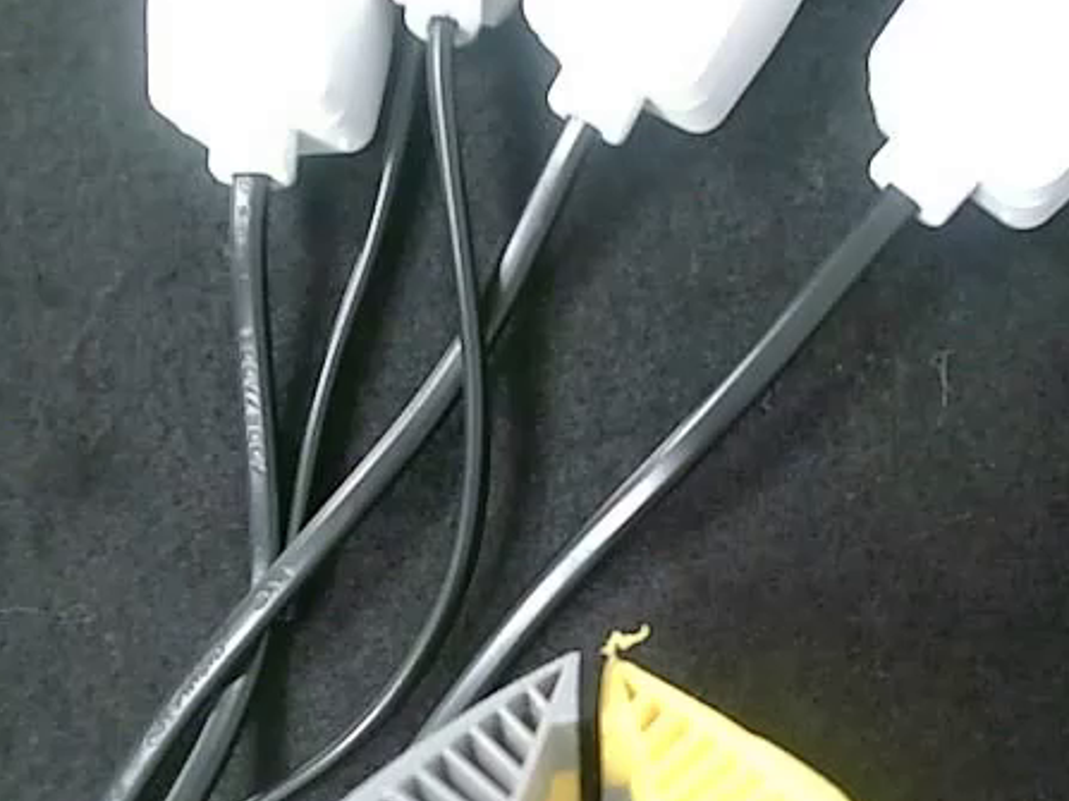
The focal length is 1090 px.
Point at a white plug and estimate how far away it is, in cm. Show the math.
Pixel: (269, 46)
Edges: (149, 70), (386, 70)
Size in pixels = 386 - 149 = 237 px
Actual size: about 3.2 cm
Distance from the camera = focal length * actual size / size in pixels = 1090 * 3.2 / 237 = 14.7 cm
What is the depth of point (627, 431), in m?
0.149
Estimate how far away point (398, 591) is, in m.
0.154
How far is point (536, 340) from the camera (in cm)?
15.4
